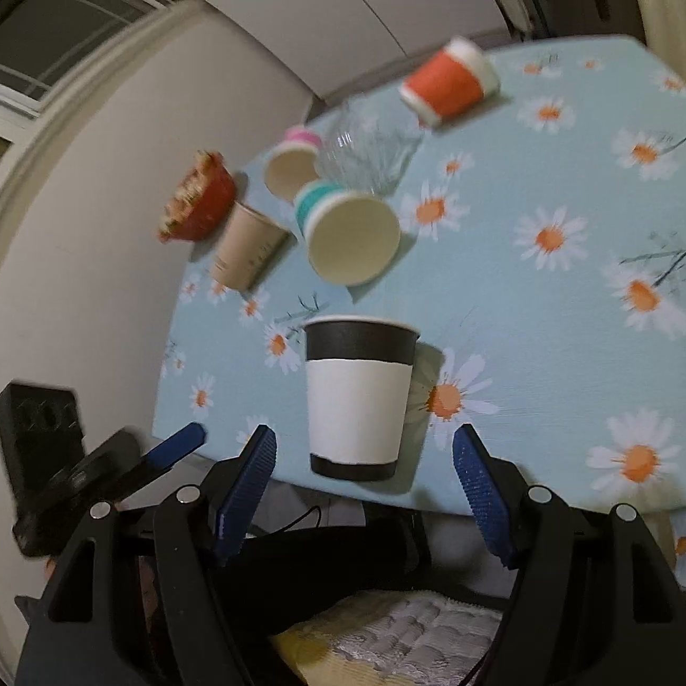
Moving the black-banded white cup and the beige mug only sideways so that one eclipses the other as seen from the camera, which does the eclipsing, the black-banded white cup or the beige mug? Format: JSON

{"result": "the black-banded white cup"}

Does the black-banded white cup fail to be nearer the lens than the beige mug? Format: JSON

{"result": "no"}

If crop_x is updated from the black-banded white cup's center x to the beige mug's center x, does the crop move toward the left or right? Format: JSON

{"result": "left"}

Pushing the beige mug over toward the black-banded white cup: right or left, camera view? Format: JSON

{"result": "right"}

